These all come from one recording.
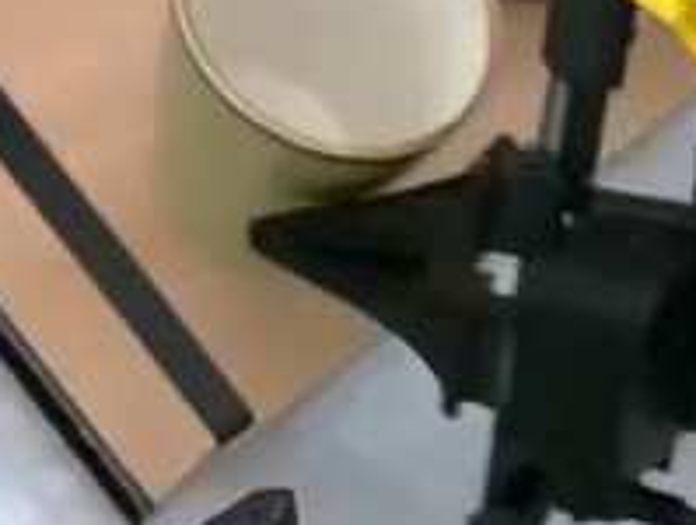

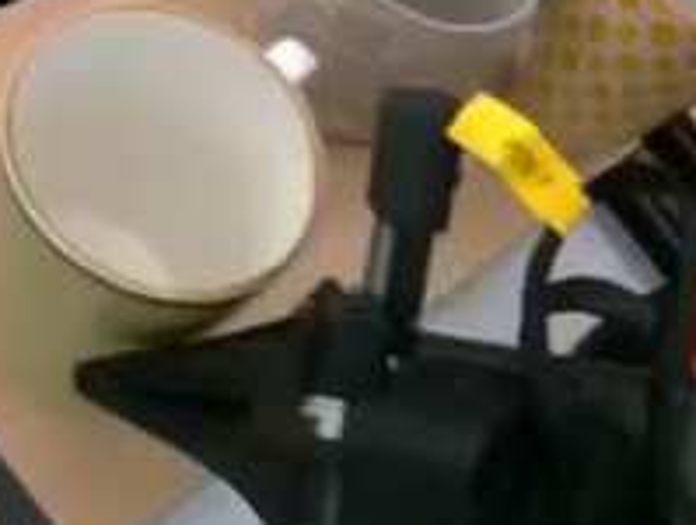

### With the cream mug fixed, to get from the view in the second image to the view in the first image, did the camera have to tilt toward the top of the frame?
No.

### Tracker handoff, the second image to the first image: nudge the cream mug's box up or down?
Up.

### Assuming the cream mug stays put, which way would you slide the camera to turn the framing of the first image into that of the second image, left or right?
Right.

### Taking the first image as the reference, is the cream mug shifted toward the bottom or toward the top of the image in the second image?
Toward the bottom.

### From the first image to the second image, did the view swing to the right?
Yes.

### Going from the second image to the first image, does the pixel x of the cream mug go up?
Yes.

